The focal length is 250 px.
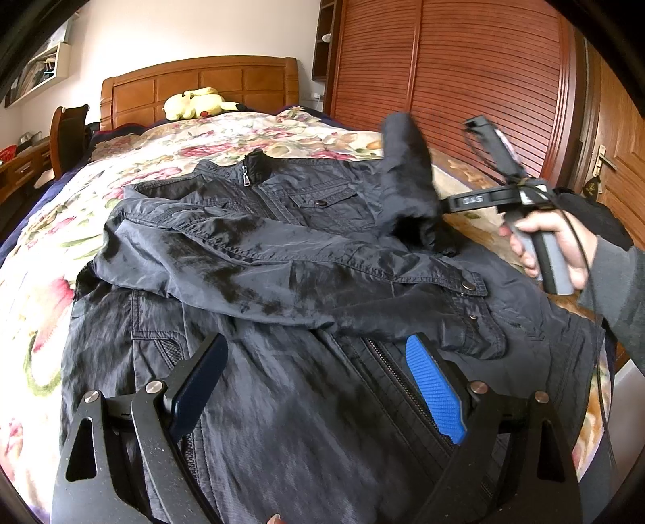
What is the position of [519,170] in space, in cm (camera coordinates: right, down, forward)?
(17.7, -8.7, 14.9)

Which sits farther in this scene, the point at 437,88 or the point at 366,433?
the point at 437,88

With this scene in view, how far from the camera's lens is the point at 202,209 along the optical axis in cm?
27.9

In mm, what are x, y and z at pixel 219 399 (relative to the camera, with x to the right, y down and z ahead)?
(-60, 80, 129)

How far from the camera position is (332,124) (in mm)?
1146

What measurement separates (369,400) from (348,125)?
1432mm

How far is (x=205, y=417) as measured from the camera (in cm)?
11.8

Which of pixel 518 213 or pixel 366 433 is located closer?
pixel 366 433

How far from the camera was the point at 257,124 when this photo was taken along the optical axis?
109.0cm

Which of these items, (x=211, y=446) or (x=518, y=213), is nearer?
(x=211, y=446)

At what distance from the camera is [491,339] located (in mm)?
169

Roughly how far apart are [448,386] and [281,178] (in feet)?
1.440

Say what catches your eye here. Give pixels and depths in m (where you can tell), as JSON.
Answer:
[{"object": "dark jacket", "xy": [282, 258], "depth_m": 0.226}, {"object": "headboard", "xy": [202, 85], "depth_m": 1.103}, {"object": "floral blanket", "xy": [61, 226]}, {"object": "grey sleeve", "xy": [621, 294]}]

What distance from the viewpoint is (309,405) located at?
0.131 m

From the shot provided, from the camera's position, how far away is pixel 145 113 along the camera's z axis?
1006 millimetres

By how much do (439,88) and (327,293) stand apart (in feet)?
3.218

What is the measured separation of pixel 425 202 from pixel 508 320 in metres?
0.155

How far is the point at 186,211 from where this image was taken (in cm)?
26.0
